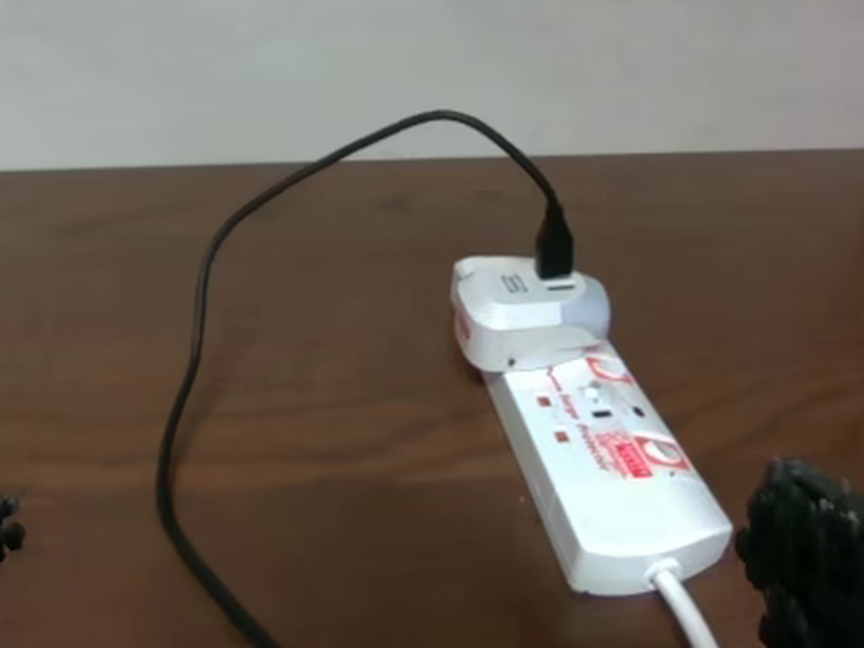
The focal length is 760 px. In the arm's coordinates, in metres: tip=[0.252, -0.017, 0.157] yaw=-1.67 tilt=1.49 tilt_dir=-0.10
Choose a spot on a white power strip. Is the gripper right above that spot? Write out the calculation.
White power strip: at (607, 447)
Going straight down, the gripper lands: below the picture
Offset right in the picture ≈ 0.102 m
Offset up in the picture ≈ 0.172 m
Picture right, in the arm's axes = (cos(yaw), sin(yaw)) = (cos(-1.67), sin(-1.67)) = (-0.099, -0.995)
Picture up, in the arm's axes = (-sin(yaw), cos(yaw)) = (0.995, -0.099)
Move = offset right * picture right + offset up * picture up = 0.102 * (-0.099, -0.995) + 0.172 * (0.995, -0.099) = (0.161, -0.119) m
Target = tip + move = (0.252, -0.017) + (0.161, -0.119) = (0.413, -0.136) m
Distance to move = sqrt(0.161^2 + (-0.119)^2) = 0.200 m
Lined up (within 0.02 m)? 0.200 >= 0.02, so no
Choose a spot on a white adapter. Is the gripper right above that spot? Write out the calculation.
White adapter: at (533, 303)
Going straight down, the gripper lands: below the picture
Offset right in the picture ≈ 0.079 m
Offset up in the picture ≈ 0.230 m
Picture right, in the arm's axes = (cos(yaw), sin(yaw)) = (cos(-1.67), sin(-1.67)) = (-0.099, -0.995)
Picture up, in the arm's axes = (-sin(yaw), cos(yaw)) = (0.995, -0.099)
Move = offset right * picture right + offset up * picture up = 0.079 * (-0.099, -0.995) + 0.230 * (0.995, -0.099) = (0.221, -0.101) m
Target = tip + move = (0.252, -0.017) + (0.221, -0.101) = (0.473, -0.118) m
Distance to move = sqrt(0.221^2 + (-0.101)^2) = 0.243 m
Lined up (within 0.02 m)? 0.243 >= 0.02, so no
